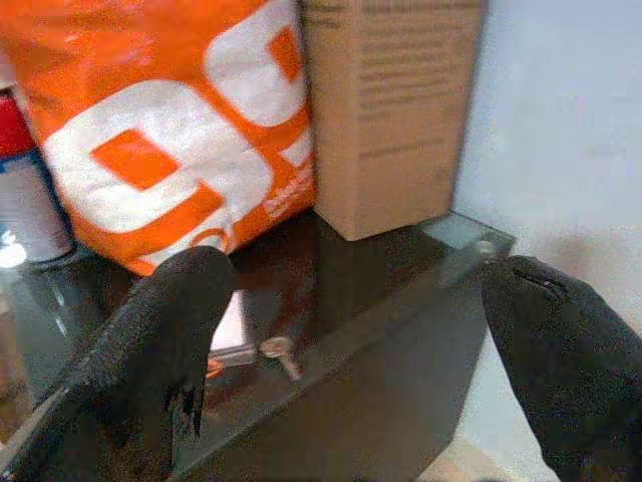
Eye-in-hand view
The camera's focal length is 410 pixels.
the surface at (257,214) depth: 52.0 cm
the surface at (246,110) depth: 45.0 cm
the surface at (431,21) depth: 44.1 cm
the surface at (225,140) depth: 44.5 cm
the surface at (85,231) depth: 47.8 cm
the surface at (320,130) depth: 53.2 cm
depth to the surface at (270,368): 40.2 cm
